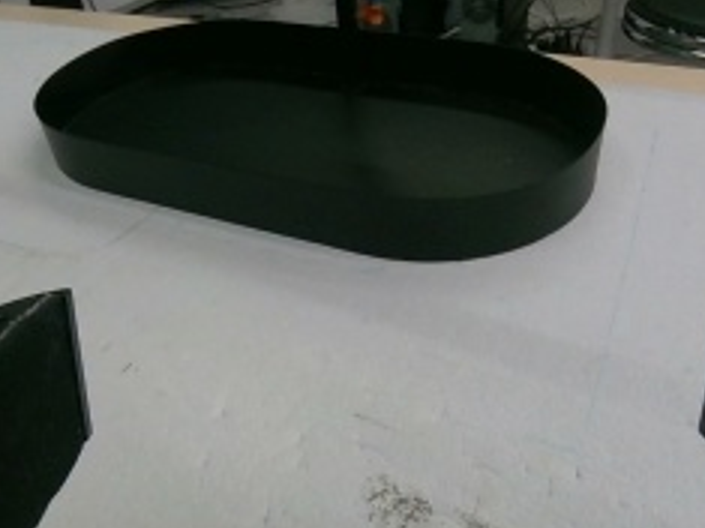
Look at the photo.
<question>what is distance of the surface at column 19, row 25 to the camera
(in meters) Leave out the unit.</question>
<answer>0.546</answer>
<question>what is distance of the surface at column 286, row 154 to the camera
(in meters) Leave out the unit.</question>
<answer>0.331</answer>
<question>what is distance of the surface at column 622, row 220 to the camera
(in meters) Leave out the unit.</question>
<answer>0.272</answer>
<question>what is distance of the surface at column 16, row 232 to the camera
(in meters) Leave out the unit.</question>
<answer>0.294</answer>
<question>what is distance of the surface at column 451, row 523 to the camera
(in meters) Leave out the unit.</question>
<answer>0.171</answer>
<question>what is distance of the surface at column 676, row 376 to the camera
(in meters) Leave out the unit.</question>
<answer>0.206</answer>
